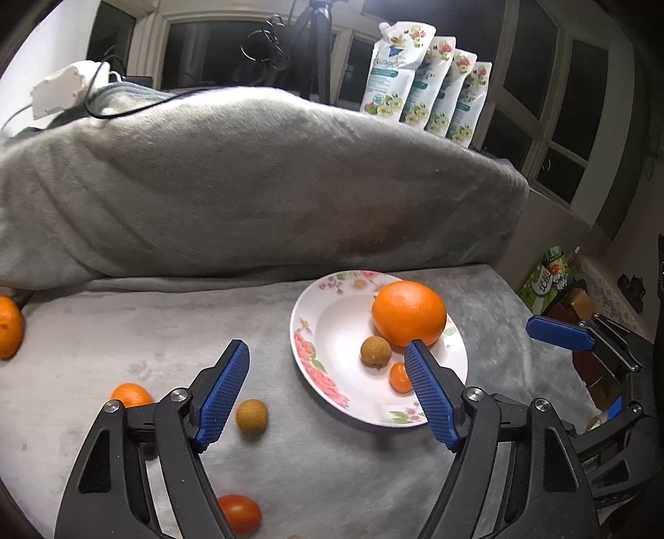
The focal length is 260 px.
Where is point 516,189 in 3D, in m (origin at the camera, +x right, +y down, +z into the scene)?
(0.327, -0.149, 0.333)

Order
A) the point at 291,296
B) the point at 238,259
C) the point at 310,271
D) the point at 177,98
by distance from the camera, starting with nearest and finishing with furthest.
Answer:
the point at 177,98
the point at 238,259
the point at 291,296
the point at 310,271

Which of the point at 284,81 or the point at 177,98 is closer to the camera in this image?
the point at 177,98

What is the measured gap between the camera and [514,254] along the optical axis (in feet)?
1.661

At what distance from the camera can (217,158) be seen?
0.584ft

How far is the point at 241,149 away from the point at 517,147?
6.241 feet

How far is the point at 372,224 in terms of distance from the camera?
0.281 meters

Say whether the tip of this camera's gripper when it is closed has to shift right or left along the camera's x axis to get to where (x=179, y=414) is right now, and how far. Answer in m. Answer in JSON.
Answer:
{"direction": "left", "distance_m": 0.047}

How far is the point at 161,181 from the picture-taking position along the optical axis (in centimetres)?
17.2

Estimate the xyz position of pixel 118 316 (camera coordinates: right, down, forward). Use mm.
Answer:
(-221, 44, 200)

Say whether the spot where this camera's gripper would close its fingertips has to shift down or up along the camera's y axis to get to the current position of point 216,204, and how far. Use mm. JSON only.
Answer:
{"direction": "up", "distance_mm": 98}

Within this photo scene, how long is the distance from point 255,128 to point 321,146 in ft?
0.197

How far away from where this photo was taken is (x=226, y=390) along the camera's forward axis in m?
0.088

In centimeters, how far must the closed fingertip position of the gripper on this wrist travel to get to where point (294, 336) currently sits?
8.1

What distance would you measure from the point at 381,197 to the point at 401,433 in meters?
0.234

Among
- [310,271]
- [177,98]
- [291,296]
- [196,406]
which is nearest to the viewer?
[196,406]

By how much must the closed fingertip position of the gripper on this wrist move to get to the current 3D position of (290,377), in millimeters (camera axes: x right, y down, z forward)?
(-32, 54, 77)

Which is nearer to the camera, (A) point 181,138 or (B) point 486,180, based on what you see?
(A) point 181,138

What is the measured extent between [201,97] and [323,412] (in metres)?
0.289

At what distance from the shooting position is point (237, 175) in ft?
0.634

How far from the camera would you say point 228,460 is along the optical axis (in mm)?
141

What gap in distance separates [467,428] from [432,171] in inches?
10.99

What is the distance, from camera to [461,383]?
8.1cm

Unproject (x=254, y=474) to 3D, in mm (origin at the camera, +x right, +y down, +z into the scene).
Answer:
(-52, 144, 137)

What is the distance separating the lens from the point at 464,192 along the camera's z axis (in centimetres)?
30.5

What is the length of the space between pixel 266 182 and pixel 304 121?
6.3 cm

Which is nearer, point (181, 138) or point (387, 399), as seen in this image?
point (181, 138)
